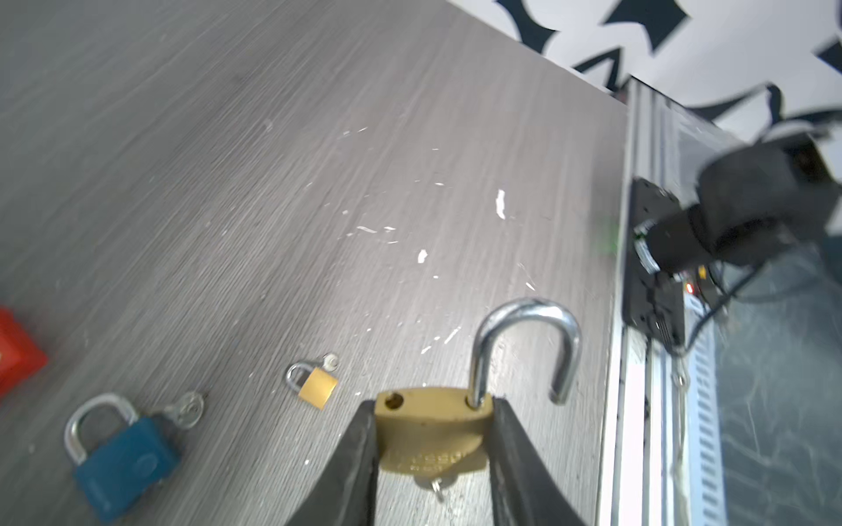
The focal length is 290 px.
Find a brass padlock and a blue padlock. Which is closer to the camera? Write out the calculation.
Brass padlock: at (320, 384), depth ≈ 21.3 cm
Blue padlock: at (136, 459), depth ≈ 17.1 cm
Compare the depths: 17.1 < 21.3
Closer to the camera: blue padlock
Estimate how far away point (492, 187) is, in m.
0.334
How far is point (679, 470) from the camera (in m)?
0.270
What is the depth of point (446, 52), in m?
0.399
